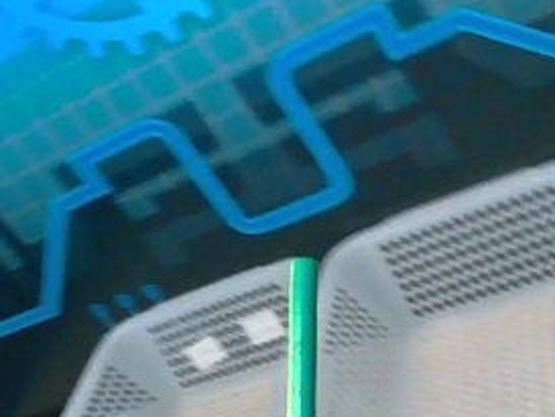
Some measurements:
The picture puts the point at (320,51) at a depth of 63.9 centimetres.
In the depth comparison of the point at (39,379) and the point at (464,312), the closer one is the point at (464,312).
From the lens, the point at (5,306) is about 89.9 centimetres away.
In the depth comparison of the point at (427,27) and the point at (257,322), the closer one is the point at (427,27).
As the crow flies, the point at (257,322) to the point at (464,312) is 20.7 centimetres.
